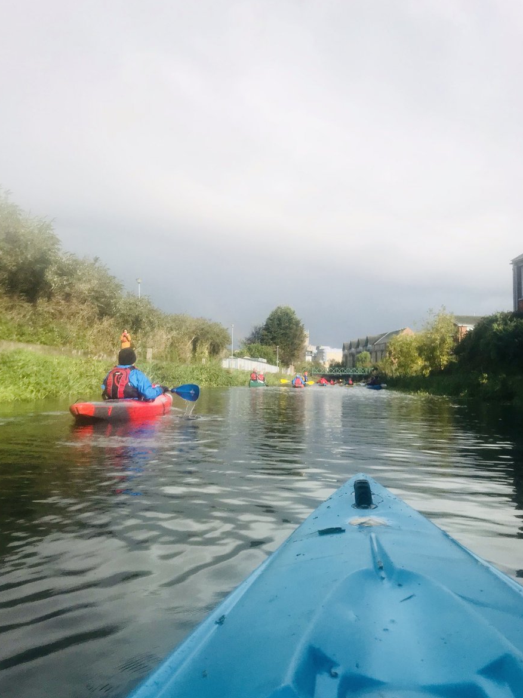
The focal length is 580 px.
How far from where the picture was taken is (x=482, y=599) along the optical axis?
2.12m

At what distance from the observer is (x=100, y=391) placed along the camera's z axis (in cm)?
1964

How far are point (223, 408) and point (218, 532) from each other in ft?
43.3

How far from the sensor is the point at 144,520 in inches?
183

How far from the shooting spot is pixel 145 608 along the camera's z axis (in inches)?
119

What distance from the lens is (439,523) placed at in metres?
4.71

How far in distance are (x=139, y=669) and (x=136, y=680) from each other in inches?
2.7

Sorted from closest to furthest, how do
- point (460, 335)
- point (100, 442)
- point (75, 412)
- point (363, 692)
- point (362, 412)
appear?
point (363, 692), point (100, 442), point (75, 412), point (362, 412), point (460, 335)

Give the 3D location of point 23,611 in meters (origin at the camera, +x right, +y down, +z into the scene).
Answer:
(-1.21, 1.34, 2.95)

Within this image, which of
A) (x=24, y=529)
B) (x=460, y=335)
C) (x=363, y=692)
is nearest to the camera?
(x=363, y=692)

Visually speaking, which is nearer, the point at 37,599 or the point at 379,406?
the point at 37,599

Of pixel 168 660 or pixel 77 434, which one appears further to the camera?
pixel 77 434

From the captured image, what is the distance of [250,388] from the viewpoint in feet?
127

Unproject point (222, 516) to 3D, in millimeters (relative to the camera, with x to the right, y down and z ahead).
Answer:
(-319, 1392, 4809)

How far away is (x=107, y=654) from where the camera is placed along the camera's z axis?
99.9 inches

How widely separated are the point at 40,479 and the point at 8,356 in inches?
462

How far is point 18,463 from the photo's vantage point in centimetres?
698

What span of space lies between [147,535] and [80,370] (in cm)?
1600

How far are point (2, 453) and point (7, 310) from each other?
47.3 ft

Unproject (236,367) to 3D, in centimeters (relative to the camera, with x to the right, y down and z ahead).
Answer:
(-222, 166, 5185)

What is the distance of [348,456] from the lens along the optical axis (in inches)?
329

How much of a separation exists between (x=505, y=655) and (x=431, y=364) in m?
39.1
